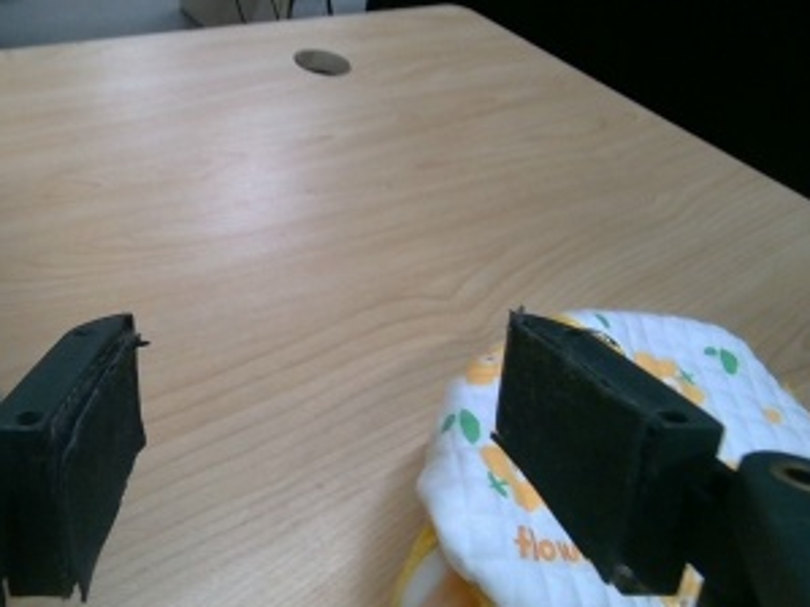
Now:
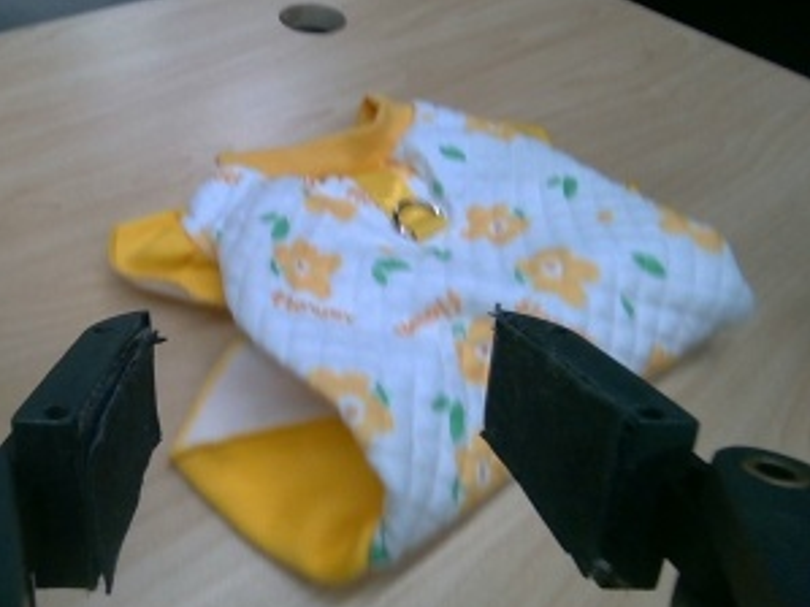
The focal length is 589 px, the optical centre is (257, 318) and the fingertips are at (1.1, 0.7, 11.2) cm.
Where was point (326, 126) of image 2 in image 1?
[326, 148]
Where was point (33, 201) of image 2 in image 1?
[77, 179]
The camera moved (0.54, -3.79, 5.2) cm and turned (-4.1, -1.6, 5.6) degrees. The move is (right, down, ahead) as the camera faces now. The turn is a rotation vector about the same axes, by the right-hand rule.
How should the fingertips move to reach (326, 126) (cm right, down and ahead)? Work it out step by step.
Match in image 1: (326, 148)
Lens distortion: small
With the camera's turn undone = (326, 148) rotated by (4.1, 1.6, -5.6) degrees = (325, 94)
Parallax in y = 94 − 126 = -32 px
Pixels from centre = 94 − 318 = -224 px
Depth = (focal length × move down − pixels from centre × move ahead) ÷ parallax = (589 × (-3.79) − (-224) × 5.2) ÷ (-32) = (-2232.31 − (-1164.8)) ÷ (-32) = -1067.51 ÷ (-32) = 33.4 cm
Right of the camera = (x − centre x) × depth ÷ focal length = (326 − 257) × 33.4 ÷ 589 = 3.9 cm
Down from the camera = (y − centre y) × depth ÷ focal length = (126 − 318) × 33.4 ÷ 589 = -10.9 cm
Offset = (right, down, depth) − fingertips = (3.9, -10.9, 33.4) − (1.1, 0.7, 11.2) = (2.8, -11.6, 22.2) cm
Between the fingers? no
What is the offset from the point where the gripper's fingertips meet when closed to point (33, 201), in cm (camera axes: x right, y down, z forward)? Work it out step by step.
Match in image 1: (77, 179)
Lens distortion: small
With the camera's turn undone = (77, 179) rotated by (4.1, 1.6, -5.6) degrees = (77, 153)
Parallax in y = 153 − 201 = -48 px
Pixels from centre = 153 − 318 = -165 px
Depth = (focal length × move down − pixels from centre × move ahead) ÷ parallax = (589 × (-3.79) − (-165) × 5.2) ÷ (-48) = (-2232.31 − (-858)) ÷ (-48) = -1374.31 ÷ (-48) = 28.6 cm
Right of the camera = (x − centre x) × depth ÷ focal length = (33 − 257) × 28.6 ÷ 589 = -10.9 cm
Down from the camera = (y − centre y) × depth ÷ focal length = (201 − 318) × 28.6 ÷ 589 = -5.7 cm
Offset = (right, down, depth) − fingertips = (-10.9, -5.7, 28.6) − (1.1, 0.7, 11.2) = (-12.0, -6.4, 17.4) cm
Between the fingers? no
